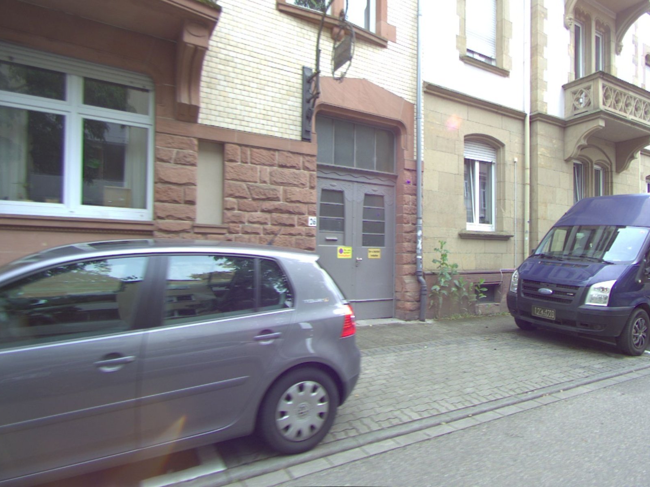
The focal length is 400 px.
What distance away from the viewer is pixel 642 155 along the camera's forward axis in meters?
12.5

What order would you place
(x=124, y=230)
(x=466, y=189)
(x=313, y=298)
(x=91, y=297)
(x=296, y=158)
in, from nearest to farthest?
(x=313, y=298)
(x=91, y=297)
(x=124, y=230)
(x=296, y=158)
(x=466, y=189)

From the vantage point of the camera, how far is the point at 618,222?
21.1ft

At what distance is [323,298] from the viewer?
126 inches

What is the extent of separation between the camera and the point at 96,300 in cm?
363

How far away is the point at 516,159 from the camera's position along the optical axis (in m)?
9.39

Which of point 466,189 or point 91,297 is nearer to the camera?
point 91,297

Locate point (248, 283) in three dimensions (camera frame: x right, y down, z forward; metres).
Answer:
(-0.66, 0.32, 3.46)

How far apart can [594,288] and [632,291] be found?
2.00 feet

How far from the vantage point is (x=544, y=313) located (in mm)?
6118

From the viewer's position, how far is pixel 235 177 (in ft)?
20.2

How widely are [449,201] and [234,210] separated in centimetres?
457

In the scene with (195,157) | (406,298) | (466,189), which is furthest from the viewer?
(466,189)

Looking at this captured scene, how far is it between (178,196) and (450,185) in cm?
541

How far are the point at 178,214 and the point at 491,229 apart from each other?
21.9 ft

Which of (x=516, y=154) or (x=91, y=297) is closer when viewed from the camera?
(x=91, y=297)

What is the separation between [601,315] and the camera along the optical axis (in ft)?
18.2

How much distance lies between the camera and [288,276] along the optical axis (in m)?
3.07

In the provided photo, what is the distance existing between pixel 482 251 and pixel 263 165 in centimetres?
526

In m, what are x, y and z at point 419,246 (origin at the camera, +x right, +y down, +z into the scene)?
(1.88, 0.06, 7.88)

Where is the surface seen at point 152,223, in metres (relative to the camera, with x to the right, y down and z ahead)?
(-2.34, -0.27, 5.59)

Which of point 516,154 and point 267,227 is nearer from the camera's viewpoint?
point 267,227

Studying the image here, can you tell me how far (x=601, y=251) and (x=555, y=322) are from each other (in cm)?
224
